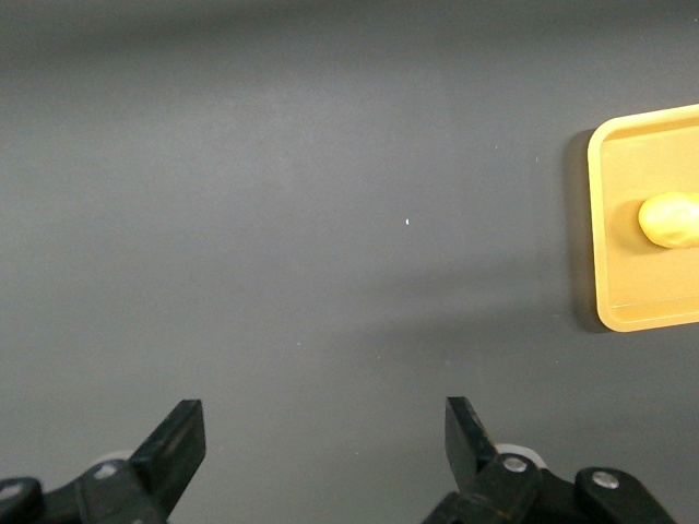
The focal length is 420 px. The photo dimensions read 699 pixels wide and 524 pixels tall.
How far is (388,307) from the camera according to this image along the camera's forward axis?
22.21 inches

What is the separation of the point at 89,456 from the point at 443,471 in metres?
0.518

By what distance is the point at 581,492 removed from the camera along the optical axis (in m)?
0.097

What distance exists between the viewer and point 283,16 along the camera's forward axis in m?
0.504

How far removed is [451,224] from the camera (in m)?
0.542

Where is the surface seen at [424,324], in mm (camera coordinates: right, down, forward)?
(96, 78, 567)

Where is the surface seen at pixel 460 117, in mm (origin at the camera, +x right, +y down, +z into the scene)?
(132, -184, 519)

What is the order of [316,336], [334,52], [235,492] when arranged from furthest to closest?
[235,492] > [316,336] > [334,52]

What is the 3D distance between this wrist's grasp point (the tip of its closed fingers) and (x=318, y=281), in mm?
400

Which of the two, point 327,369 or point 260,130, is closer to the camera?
point 260,130

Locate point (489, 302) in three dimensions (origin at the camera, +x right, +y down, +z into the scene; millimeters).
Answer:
(181, 48, 559)

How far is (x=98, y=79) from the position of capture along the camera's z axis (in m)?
0.522

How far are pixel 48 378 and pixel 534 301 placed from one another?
0.681 m

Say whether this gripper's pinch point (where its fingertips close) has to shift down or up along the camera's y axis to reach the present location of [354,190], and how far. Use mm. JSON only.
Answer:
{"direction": "up", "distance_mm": 159}

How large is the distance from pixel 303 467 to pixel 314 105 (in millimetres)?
499

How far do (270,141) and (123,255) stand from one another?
9.79 inches

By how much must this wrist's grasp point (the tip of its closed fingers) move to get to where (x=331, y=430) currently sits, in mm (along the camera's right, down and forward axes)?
(-20, 170, 433)

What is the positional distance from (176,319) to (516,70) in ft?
1.770

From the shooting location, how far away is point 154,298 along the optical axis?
570 mm

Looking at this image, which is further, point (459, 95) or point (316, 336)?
point (316, 336)

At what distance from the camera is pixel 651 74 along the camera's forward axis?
1.654 ft

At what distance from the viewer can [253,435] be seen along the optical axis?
0.602m

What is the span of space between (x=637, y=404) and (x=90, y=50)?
2.793 ft

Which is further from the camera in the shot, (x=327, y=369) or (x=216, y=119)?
(x=327, y=369)

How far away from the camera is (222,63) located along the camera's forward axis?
20.30 inches

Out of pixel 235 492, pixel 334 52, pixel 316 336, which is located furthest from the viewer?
pixel 235 492

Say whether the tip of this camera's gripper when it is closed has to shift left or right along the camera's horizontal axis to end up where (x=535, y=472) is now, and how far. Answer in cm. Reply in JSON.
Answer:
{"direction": "right", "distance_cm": 5.5}
